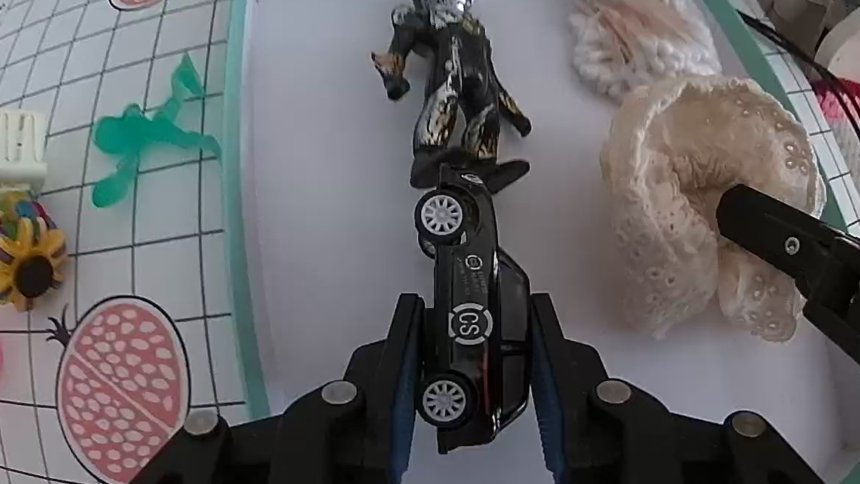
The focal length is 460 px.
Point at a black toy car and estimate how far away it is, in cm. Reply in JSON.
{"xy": [473, 388], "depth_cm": 9.5}
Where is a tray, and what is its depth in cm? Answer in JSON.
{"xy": [321, 198], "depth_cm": 14.6}
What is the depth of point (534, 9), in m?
0.195
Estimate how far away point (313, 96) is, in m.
0.161
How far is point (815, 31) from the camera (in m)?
0.291
